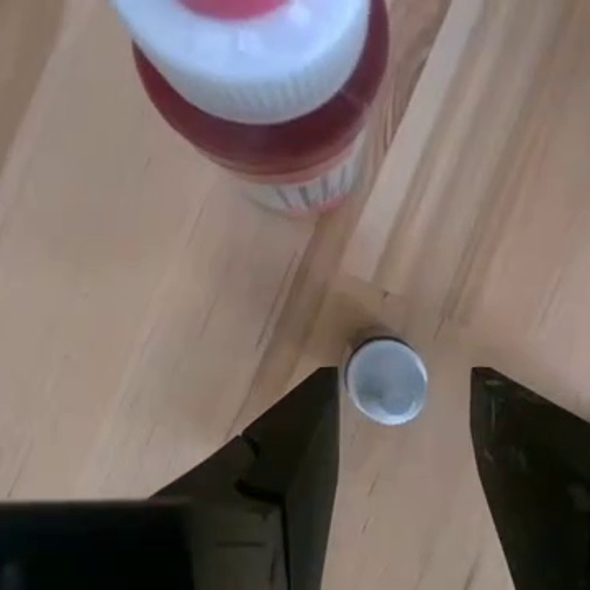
If the tiny white-capped bottle @ x=385, y=381 slid into the pink bottle @ x=263, y=82, which way would the pink bottle @ x=263, y=82 get knocked from the camera's view, left or right?
(1) left (2) right

1

In a mirror-image copy of the picture, is the tiny white-capped bottle @ x=385, y=381 farther right than the pink bottle @ x=263, y=82?
(1) yes (2) no

2

Would `dist(the pink bottle @ x=263, y=82) < dist(the tiny white-capped bottle @ x=385, y=381)` evaluate to true, with dist measured from the camera?
(1) no (2) yes

2

